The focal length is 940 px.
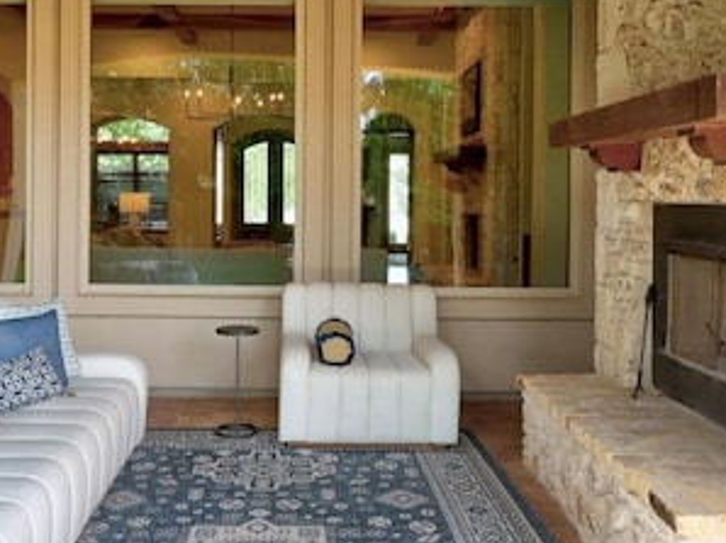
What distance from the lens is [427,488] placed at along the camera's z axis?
4.28 m

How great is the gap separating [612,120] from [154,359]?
354 centimetres

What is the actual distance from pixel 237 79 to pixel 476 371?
8.20 feet

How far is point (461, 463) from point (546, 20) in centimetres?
318

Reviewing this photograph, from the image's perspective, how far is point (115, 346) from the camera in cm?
614

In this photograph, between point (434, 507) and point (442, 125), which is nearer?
point (434, 507)

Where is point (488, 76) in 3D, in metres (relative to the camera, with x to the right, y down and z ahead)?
(0.81, -1.29, 6.44)

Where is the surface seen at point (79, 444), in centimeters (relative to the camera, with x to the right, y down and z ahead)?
(-105, 64, 336)

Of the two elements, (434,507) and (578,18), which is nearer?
(434,507)

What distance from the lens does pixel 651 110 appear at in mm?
3320

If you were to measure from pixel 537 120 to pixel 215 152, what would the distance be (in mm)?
2138

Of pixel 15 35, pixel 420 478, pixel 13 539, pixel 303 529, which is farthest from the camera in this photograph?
pixel 15 35

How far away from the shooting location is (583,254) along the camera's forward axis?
21.1ft

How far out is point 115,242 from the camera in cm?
618

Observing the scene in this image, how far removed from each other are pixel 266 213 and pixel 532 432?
97.6 inches

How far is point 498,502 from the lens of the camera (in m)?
4.11

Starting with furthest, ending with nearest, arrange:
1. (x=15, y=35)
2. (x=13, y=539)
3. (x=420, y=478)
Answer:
(x=15, y=35) > (x=420, y=478) > (x=13, y=539)

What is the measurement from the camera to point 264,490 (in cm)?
416

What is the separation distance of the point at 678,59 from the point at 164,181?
3.42m

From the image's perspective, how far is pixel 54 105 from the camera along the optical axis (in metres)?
6.07

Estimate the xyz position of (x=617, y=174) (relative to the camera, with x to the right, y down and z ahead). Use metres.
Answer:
(1.17, -0.46, 4.63)

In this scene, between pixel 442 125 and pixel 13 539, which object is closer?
pixel 13 539

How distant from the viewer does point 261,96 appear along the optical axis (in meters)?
6.27
